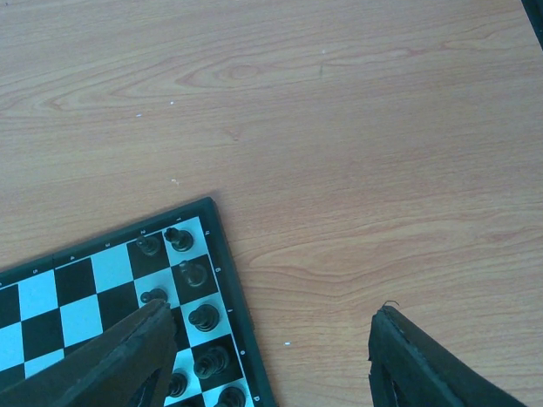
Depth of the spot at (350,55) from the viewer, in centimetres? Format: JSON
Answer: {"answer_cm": 33.8}
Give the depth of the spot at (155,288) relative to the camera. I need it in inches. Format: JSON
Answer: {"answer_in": 10.5}
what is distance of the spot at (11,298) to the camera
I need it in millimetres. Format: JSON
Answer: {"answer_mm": 276}
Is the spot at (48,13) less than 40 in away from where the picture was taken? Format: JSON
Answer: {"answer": true}
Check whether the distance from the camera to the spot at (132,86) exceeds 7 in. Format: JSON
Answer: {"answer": true}
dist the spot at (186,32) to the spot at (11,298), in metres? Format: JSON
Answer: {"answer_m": 0.303}
